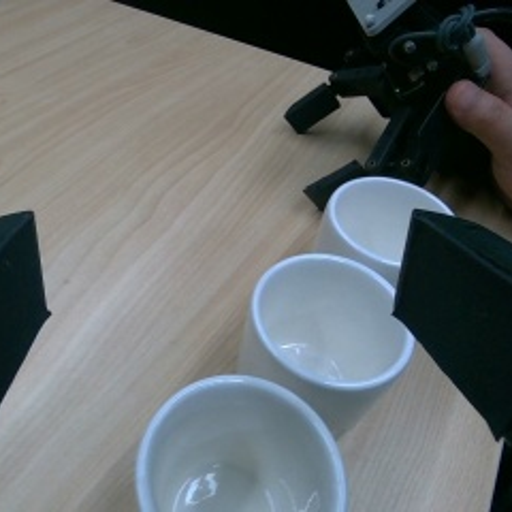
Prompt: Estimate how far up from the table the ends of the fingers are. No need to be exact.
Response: 14cm

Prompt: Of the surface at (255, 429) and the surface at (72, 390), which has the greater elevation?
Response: the surface at (255, 429)

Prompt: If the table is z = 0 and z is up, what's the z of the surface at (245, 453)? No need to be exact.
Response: 3cm

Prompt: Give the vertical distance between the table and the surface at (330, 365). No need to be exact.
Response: 3cm

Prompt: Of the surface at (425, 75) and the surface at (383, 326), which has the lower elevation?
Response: the surface at (383, 326)

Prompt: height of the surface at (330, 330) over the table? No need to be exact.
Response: 4cm

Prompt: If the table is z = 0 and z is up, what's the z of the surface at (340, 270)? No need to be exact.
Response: 7cm

